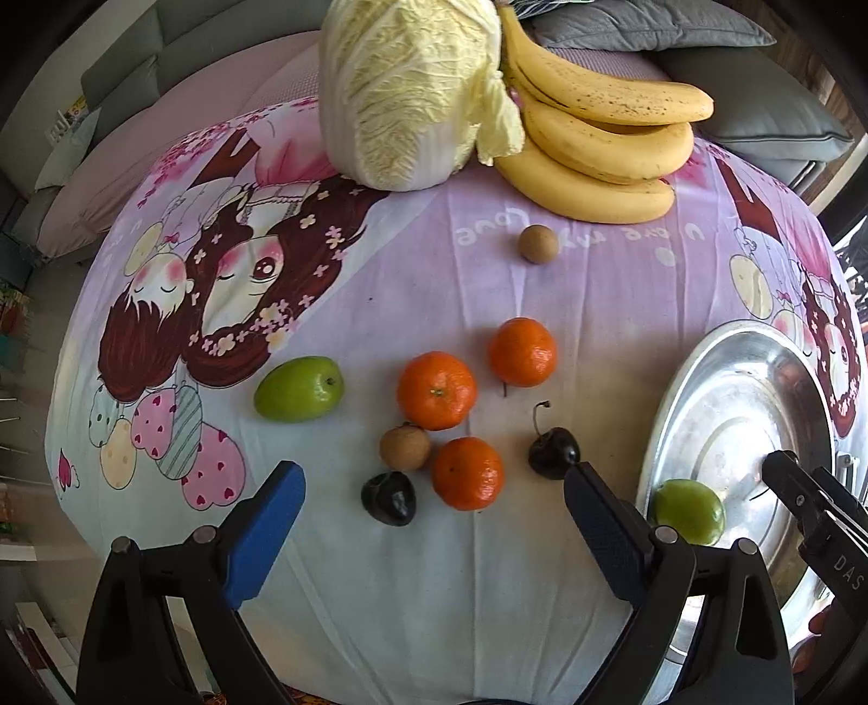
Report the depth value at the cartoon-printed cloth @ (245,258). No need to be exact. 22 cm
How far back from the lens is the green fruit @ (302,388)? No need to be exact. 17 cm
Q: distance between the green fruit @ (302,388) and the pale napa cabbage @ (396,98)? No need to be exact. 16 cm
